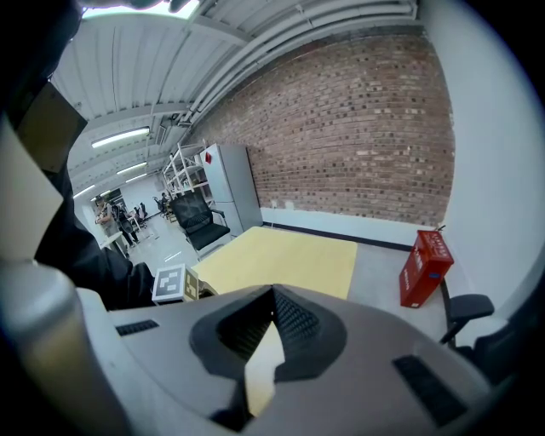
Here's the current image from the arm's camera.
- Locate any table and estimate the distance from the camera (m).
= [285, 255], 0.5 m
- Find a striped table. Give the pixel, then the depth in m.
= Not visible
- Can you see whether the surface at [167, 169] or the surface at [244, 143] is farther from the camera?
= surface at [167, 169]
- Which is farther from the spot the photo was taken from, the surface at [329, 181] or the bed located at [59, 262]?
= Not in view
